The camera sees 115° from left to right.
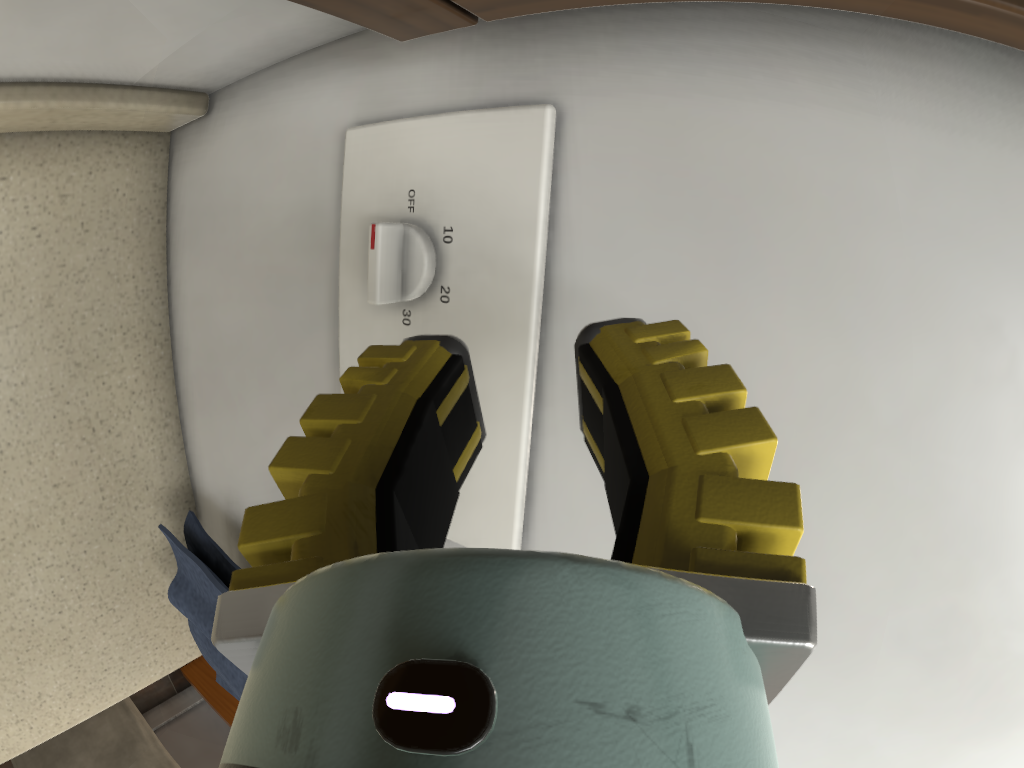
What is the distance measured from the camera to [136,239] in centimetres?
35.1

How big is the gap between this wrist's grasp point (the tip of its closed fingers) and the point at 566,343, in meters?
0.093

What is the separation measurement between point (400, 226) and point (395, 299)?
3.3cm

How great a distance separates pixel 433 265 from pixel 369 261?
0.028 meters

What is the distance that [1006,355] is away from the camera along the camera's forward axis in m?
0.118

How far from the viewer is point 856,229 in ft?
0.461

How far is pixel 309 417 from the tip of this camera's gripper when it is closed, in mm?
49

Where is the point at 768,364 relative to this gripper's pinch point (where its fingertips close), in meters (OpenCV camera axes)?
(0.088, -0.013, 0.049)

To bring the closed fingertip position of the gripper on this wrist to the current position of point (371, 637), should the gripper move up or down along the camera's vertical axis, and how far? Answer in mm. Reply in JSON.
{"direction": "down", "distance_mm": 16}

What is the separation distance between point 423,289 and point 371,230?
0.035 meters

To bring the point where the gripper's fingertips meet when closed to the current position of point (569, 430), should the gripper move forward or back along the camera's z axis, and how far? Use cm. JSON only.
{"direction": "forward", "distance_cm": 9.6}

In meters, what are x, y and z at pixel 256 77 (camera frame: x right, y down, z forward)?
(-0.175, -0.210, 0.276)

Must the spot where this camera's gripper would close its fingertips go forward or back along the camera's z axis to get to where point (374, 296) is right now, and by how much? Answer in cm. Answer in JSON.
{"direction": "forward", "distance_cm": 9.5}

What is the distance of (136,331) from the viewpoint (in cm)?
37.0

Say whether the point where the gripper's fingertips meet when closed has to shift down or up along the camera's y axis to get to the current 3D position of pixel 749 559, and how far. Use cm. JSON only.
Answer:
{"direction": "down", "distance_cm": 1.7}

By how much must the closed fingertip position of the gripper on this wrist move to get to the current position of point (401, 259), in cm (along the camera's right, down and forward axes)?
(-5.3, -6.1, 10.2)

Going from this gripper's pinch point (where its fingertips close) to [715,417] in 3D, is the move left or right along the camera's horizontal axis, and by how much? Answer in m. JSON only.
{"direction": "right", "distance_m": 0.031}

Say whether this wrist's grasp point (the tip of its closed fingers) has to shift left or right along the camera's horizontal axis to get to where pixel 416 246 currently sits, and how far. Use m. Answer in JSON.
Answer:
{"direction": "left", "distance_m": 0.045}

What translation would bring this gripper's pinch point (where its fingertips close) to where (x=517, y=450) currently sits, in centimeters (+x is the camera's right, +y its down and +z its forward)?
(-0.1, 2.3, 10.4)

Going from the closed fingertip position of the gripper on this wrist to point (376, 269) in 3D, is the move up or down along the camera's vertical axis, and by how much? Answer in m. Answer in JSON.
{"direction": "up", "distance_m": 0.055}
